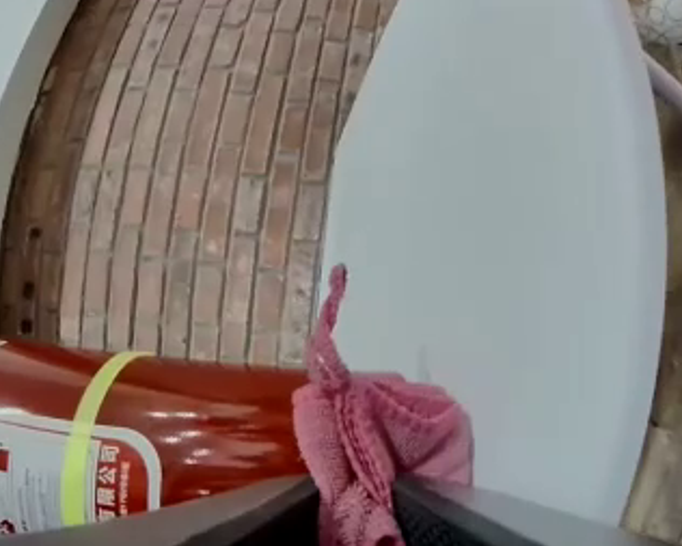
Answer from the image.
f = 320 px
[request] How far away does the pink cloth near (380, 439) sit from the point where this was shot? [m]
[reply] 0.09 m
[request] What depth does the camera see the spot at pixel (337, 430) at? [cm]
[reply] 9 cm
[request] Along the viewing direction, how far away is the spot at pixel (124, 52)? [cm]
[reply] 62 cm
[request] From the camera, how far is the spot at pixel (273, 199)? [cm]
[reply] 65 cm
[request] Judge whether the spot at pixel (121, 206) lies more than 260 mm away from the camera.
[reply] Yes
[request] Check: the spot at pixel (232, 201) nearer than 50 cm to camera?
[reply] No
